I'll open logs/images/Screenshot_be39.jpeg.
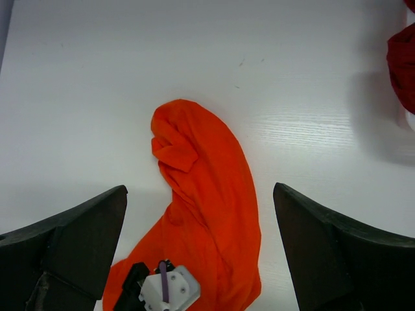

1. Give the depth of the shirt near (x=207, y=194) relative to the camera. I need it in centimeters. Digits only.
48.2
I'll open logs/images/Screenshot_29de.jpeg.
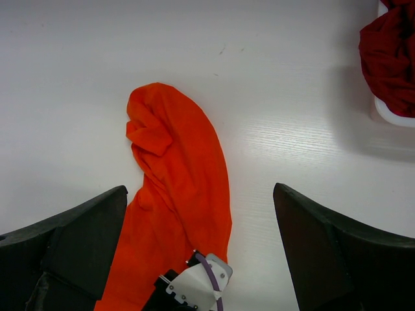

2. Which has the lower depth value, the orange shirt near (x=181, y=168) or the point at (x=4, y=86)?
orange shirt near (x=181, y=168)
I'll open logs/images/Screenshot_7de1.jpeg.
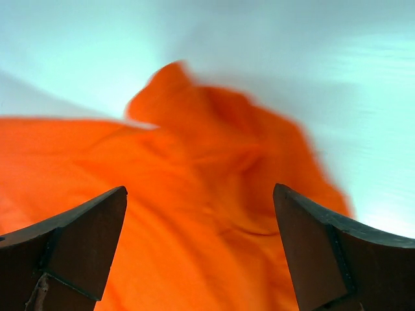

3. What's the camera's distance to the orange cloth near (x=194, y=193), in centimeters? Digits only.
25.9
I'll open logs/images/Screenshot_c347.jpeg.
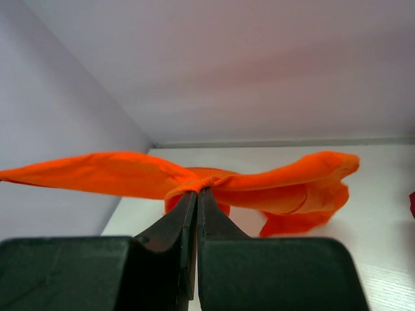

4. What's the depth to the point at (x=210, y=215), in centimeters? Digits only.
9.8
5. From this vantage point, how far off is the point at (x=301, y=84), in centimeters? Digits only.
65.1
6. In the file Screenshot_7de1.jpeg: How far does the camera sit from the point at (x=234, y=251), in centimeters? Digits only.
25.3
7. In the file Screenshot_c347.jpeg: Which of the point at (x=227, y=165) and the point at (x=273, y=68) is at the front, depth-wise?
point at (x=273, y=68)
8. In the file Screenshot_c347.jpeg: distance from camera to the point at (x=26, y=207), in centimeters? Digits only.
73.9
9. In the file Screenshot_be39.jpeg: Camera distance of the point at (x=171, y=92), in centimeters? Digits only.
56.5
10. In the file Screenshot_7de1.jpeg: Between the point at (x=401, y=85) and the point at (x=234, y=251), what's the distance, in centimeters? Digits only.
19.3
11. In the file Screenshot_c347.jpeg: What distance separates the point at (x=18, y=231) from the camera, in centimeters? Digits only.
72.7
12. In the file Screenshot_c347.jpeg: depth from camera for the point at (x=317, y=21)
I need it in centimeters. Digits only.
51.8
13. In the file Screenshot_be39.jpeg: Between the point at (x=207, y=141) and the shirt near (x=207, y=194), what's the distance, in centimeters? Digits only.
10.0
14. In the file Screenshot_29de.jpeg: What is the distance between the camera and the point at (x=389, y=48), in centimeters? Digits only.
37.5
